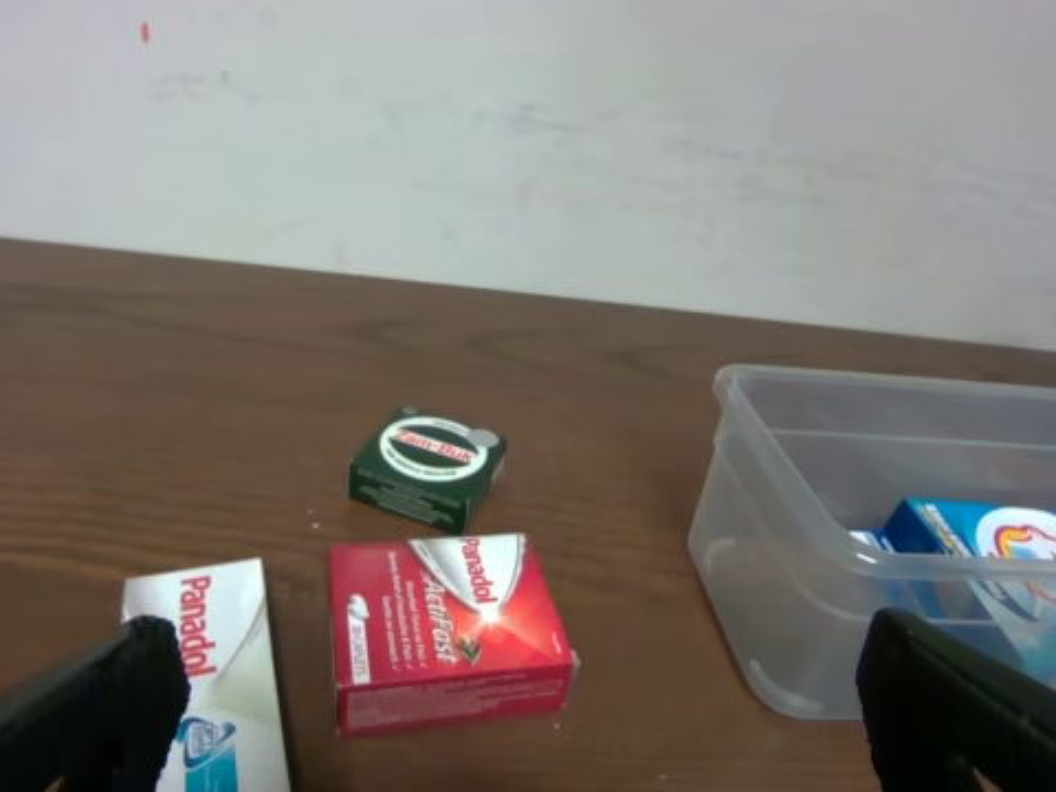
Which is at less depth: the green box at column 423, row 469 or the white box at column 227, row 746? white box
What's the actual width across the green box at column 423, row 469? (Unit: millimetres) Number only. 68
How wide do my fingers need to spread to hold the red box at column 452, row 652? (Unit: millimetres) Number only. 85
